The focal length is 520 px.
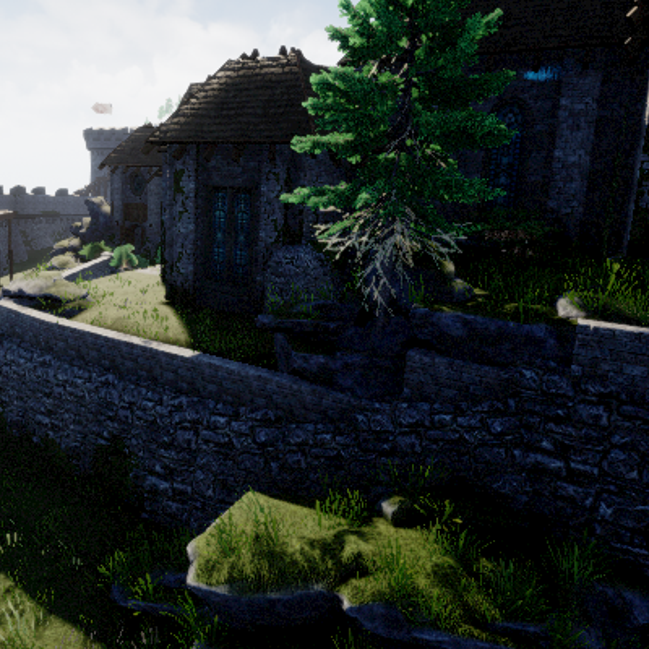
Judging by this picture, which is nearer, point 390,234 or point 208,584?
point 208,584

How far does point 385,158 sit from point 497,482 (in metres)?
6.78

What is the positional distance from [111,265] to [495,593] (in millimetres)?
27262

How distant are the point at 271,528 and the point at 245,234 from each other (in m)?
11.2

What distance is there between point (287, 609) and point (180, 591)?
4418 millimetres

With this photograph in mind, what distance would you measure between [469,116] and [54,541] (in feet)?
46.0

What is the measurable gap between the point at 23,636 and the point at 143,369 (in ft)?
20.6

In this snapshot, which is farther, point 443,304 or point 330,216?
point 330,216

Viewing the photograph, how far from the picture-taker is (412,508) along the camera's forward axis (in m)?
9.54

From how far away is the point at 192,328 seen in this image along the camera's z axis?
16.3 metres

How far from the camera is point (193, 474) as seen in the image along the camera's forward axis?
13.3 meters

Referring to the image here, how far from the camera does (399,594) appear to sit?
25.5 feet

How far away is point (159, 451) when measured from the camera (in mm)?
13702

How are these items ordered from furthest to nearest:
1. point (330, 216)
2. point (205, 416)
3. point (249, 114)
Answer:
point (330, 216)
point (249, 114)
point (205, 416)

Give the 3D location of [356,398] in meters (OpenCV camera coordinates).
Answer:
(0.68, 1.57, 11.65)

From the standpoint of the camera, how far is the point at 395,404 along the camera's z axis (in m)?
11.1

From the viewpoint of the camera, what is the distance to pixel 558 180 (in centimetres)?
1540

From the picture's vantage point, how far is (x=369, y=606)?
303 inches

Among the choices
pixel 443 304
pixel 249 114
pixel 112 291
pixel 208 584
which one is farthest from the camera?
pixel 112 291

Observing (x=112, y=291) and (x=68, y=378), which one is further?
(x=112, y=291)

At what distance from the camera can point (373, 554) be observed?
8454 millimetres

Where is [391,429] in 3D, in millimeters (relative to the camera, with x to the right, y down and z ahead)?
(1359, 2090, 10918)

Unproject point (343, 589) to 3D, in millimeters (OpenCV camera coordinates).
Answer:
(258, 3858, 8053)
